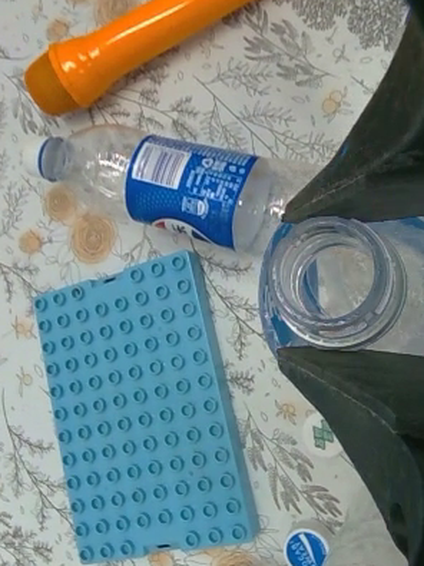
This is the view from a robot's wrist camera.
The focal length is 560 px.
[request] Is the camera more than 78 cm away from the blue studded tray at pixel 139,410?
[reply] no
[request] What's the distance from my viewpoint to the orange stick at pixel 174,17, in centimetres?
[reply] 38.4
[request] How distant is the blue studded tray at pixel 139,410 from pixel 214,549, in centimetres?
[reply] 10.5
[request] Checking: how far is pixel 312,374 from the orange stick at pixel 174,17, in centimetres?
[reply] 33.8
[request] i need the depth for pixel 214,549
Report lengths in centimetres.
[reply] 37.5
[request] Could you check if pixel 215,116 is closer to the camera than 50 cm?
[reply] yes
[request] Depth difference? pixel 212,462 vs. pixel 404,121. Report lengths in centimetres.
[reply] 28.8
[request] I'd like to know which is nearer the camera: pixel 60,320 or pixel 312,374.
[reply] pixel 312,374
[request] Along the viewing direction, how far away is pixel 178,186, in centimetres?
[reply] 34.1
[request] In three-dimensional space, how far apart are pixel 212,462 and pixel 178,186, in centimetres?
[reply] 17.5
